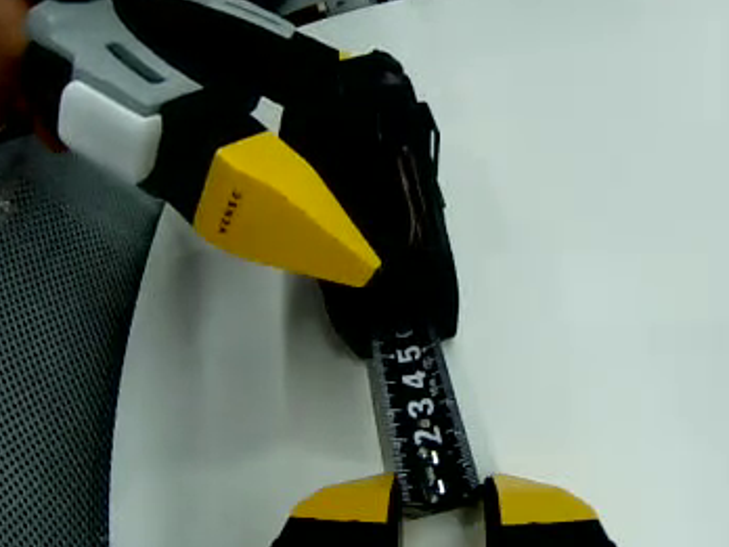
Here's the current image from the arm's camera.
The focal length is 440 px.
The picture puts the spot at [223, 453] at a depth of 0.151 m.
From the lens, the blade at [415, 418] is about 0.124 m away.
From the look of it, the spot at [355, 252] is 0.113 m from the camera.
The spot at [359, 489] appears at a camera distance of 0.096 m.
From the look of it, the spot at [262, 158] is 0.107 m from the camera.
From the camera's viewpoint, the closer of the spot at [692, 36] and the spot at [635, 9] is the spot at [692, 36].
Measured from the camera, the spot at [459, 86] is 0.268 m away.
